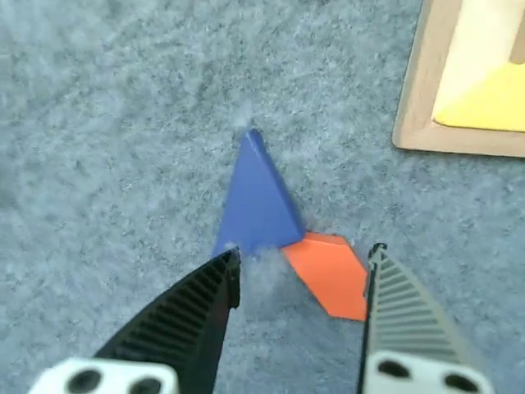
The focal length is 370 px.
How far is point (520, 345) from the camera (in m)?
0.194
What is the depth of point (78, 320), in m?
0.182
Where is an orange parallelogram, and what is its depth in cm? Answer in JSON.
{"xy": [323, 260], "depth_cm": 15.8}
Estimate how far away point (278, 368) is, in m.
0.198
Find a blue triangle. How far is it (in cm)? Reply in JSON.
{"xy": [261, 217], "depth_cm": 14.8}
